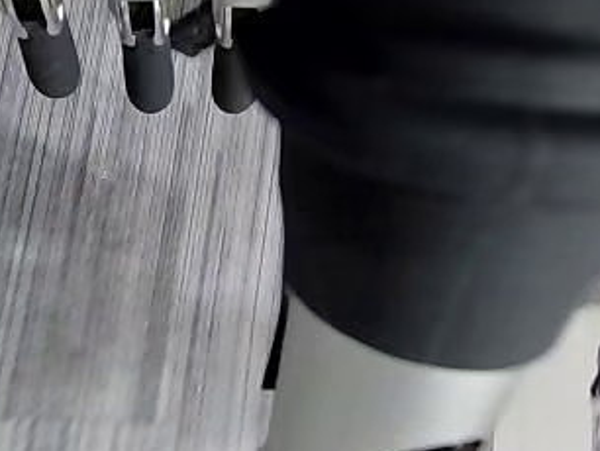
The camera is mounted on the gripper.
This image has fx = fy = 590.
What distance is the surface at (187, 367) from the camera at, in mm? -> 712 millimetres
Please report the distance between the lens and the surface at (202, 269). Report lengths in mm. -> 744 millimetres
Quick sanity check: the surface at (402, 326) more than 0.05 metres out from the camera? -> yes
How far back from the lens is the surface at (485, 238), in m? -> 0.066 metres
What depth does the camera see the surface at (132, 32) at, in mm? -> 161 millimetres
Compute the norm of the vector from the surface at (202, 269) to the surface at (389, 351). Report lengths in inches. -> 26.8 inches
